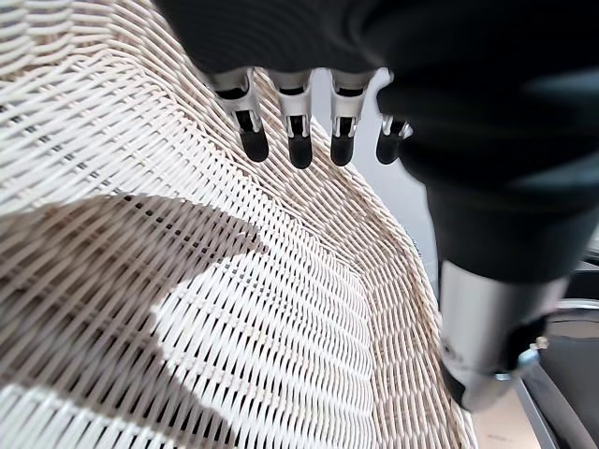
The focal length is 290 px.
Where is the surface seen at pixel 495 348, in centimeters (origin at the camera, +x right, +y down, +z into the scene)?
(4.3, 2.4, 6.7)

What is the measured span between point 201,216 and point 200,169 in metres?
0.04

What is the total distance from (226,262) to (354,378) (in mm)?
135

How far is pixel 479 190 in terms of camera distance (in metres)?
0.05

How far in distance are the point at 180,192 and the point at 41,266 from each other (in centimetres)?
9.2

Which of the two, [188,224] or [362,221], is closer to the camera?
[188,224]

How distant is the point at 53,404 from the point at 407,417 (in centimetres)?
21.0

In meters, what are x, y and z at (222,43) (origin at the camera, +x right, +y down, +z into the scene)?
(-0.019, -0.046, 0.068)

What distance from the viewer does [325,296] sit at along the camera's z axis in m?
0.25

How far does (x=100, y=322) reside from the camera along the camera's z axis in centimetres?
11.5

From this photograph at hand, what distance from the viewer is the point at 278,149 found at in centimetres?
24.3

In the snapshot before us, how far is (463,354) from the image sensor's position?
0.07 m

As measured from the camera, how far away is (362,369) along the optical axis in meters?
0.24

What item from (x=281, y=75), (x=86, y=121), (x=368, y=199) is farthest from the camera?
(x=368, y=199)

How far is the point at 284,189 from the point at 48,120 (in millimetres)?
160

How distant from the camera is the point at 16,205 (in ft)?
0.37

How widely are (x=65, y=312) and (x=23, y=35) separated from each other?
124 mm

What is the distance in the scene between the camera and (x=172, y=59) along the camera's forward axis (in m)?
0.20

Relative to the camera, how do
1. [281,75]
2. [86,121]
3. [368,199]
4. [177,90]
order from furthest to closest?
1. [368,199]
2. [177,90]
3. [86,121]
4. [281,75]

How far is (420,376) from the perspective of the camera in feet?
0.76

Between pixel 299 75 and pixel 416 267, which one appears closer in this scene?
pixel 299 75

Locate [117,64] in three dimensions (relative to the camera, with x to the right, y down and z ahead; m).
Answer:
(-0.118, -0.111, 0.184)

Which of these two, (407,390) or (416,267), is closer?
(407,390)
